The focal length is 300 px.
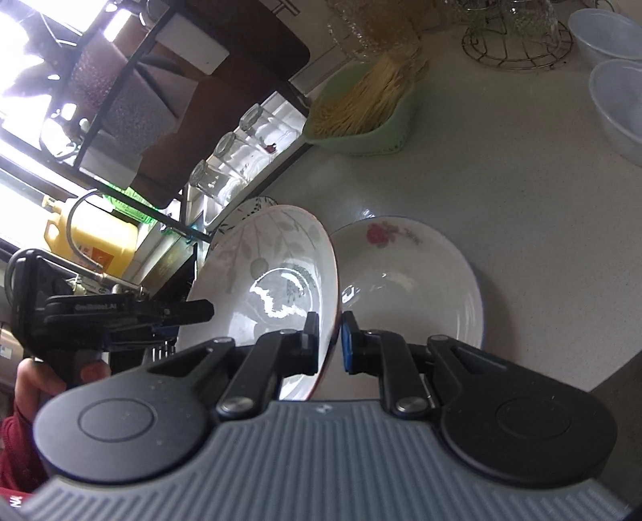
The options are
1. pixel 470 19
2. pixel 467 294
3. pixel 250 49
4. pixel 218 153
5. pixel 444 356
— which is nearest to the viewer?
pixel 444 356

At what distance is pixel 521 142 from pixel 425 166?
110 mm

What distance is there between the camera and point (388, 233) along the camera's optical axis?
0.879 feet

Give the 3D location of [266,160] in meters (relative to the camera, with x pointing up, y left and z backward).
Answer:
(0.147, 0.099, -0.475)

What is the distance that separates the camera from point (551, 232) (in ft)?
0.64

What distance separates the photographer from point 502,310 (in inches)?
7.93

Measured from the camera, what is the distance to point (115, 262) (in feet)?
2.27

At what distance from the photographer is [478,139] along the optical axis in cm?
26.9

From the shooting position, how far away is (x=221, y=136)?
1.515ft

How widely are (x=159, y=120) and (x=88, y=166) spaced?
0.14m

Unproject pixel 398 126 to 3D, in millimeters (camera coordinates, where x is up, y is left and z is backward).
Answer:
(128, -75, -286)

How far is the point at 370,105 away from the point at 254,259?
0.677 ft

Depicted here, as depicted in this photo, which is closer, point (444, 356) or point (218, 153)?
point (444, 356)

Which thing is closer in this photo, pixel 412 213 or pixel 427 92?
pixel 412 213

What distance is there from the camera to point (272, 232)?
210mm

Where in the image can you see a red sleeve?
(20,449)

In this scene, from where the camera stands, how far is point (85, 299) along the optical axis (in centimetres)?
16.1

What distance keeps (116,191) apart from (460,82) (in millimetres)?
518
